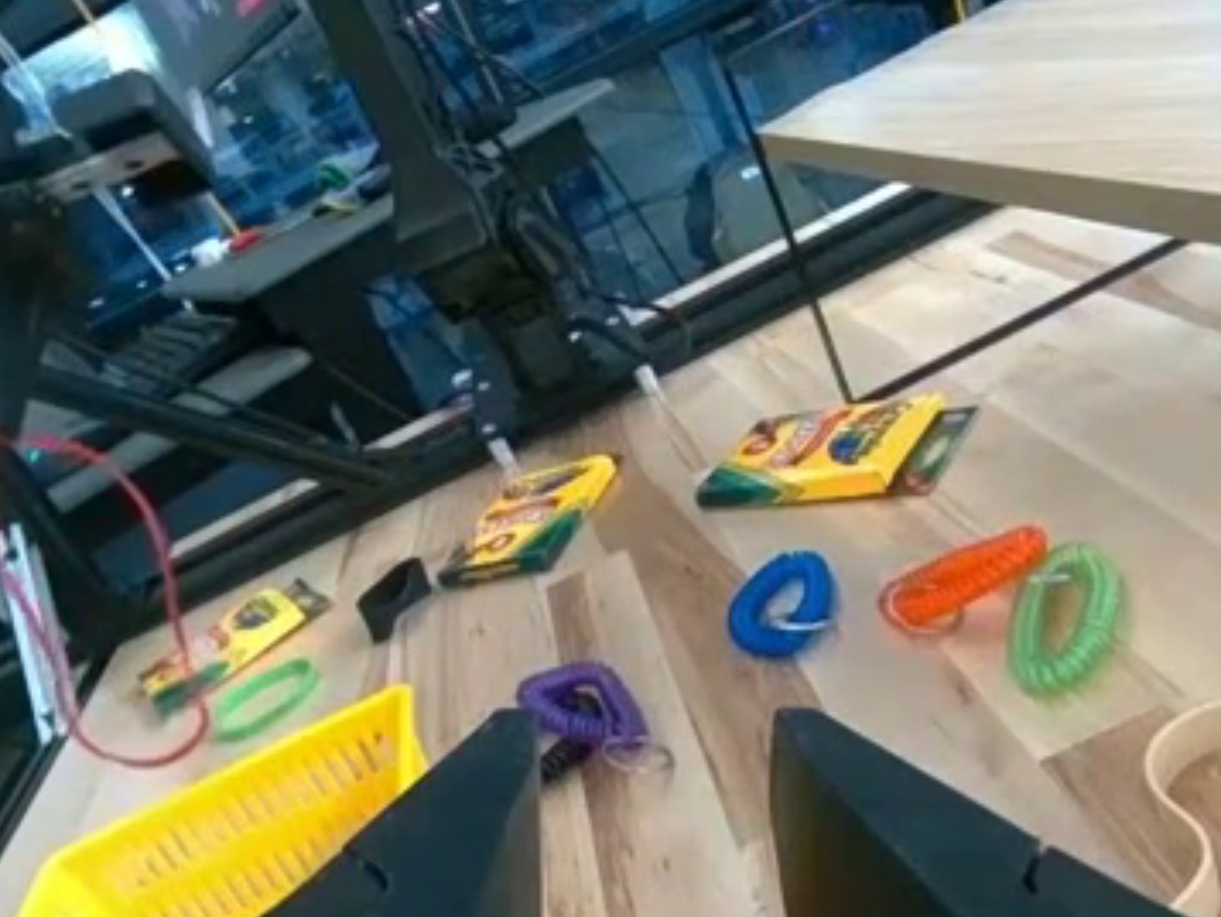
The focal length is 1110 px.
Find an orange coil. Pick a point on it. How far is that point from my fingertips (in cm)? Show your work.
Where the fingertips would meet: at (688, 751), depth ≈ 10.9 cm
Orange coil: at (976, 569), depth ≈ 37.8 cm
Ahead = object depth - fingertip depth = 37.8 - 10.9 = 26.9 cm
Right of the fingertips ≈ 12.5 cm
Down from the fingertips ≈ -1.6 cm
Total distance = sqrt(ahead^2 + right^2 + down^2) = sqrt(26.9^2 + 12.5^2 + (-1.6)^2) = 29.7 cm
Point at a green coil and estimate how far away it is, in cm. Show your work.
Location: (1044, 672)
Edge pixels: (1013, 608), (1116, 634)
Span in the image = sqrt((1116 - 1013)^2 + (634 - 608)^2) = 106 px
Real span ≈ 3.2 cm
Distance from the camera = focal length * real span / span in the image = 1110 * 3.2 / 106 = 33.5 cm
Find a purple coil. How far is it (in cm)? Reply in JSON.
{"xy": [552, 689], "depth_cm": 42.0}
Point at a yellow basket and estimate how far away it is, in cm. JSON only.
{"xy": [172, 881], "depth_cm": 40.4}
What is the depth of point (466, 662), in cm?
51.4
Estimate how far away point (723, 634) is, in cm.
43.4
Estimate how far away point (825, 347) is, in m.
0.63
